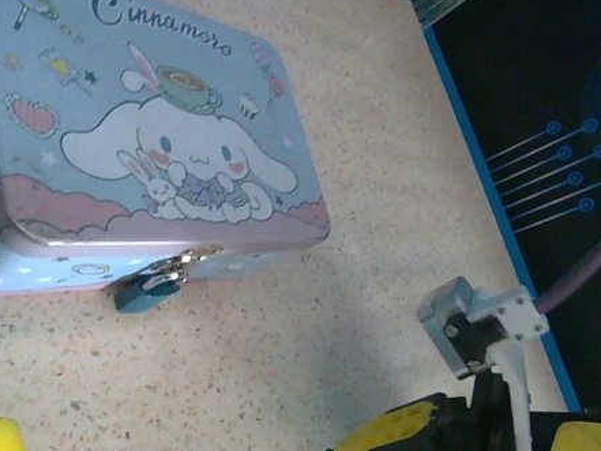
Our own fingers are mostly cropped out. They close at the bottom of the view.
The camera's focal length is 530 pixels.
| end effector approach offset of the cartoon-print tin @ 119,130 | 147 mm |
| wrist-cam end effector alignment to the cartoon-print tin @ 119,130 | left by 69 mm, then up by 19 mm |
